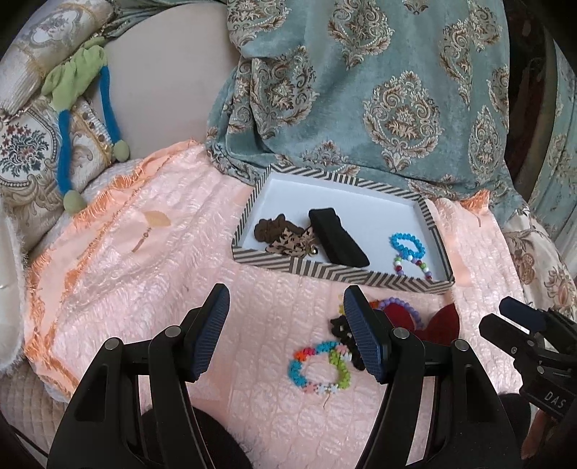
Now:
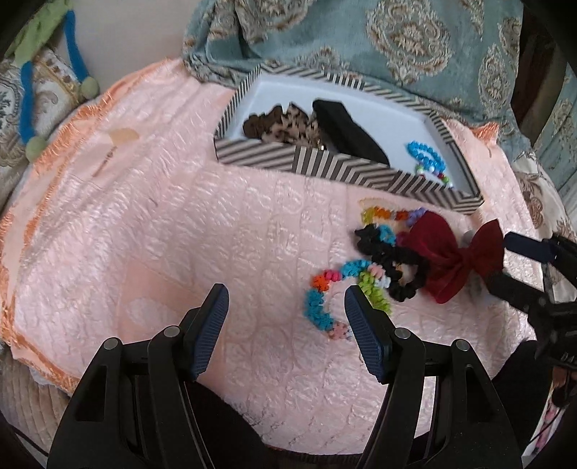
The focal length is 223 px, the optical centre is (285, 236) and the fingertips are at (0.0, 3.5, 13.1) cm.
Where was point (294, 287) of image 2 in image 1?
[282, 357]
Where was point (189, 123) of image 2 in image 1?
[212, 222]
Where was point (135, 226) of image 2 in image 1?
[172, 304]
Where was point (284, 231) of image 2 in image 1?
[279, 319]
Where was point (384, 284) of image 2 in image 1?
[347, 358]
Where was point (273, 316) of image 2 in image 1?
[266, 375]
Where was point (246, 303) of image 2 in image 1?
[249, 366]
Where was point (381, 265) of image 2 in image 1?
[346, 345]
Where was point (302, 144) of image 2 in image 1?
[295, 255]
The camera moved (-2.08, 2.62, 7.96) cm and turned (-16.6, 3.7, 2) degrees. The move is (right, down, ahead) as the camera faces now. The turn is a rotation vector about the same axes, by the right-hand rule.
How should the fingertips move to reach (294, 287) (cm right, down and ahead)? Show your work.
In image 1: (282, 357)
Lens distortion: significant, but it mostly cancels in the depth
Without the rotation = (282, 357) rotated by (16.6, -3.7, -2) degrees = (271, 283)
Shift in x = 271 - 294 = -23 px
Pixels from centre = 271 - 285 = -14 px
Depth = (focal length * move right - pixels from centre * move ahead) / shift = (223 * (-2.08) - (-14) * 7.96) / (-23) = (-463.84 - (-111.44)) / (-23) = -352.4 / (-23) = 15.3 cm
Right of the camera = (x - centre x) * depth / focal length = (294 - 285) * 15.3 / 223 = 0.6 cm
Down from the camera = (y - centre y) * depth / focal length = (287 - 236) * 15.3 / 223 = 3.5 cm
Offset = (right, down, depth) - fingertips = (0.6, 3.5, 15.3) - (0.0, 3.5, 13.1) = (0.6, 0.0, 2.2) cm
Between the fingers? no
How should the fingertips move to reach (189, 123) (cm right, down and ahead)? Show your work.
In image 1: (212, 222)
Lens distortion: too large to triangulate
Depth ≈ 22.8 cm
Right of the camera ≈ -11.7 cm
Down from the camera ≈ -13.7 cm
Offset = (right, down, depth) - fingertips = (-11.7, -13.7, 22.8) - (0.0, 3.5, 13.1) = (-11.7, -17.2, 9.7) cm
Between the fingers? no
